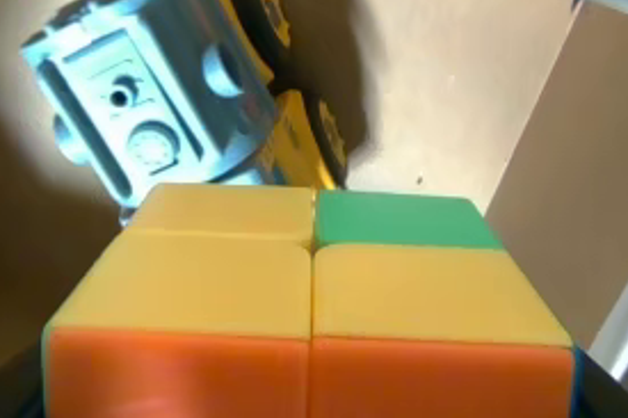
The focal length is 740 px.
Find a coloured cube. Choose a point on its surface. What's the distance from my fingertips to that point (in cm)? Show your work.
Where the fingertips would meet: at (302, 372), depth: about 9.5 cm
Coloured cube: at (359, 215), depth: about 10.1 cm
Forward = object depth - fingertip depth = 10.1 - 9.5 = 0.6 cm
Right of the fingertips: about 0.8 cm
Down from the fingertips: about -1.9 cm
Straight-line distance = sqrt(forward^2 + right^2 + down^2) = sqrt(0.6^2 + 0.8^2 + (-1.9)^2) = 2.1 cm
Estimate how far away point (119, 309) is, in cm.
7.2
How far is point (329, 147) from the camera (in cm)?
23.0
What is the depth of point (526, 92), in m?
0.247
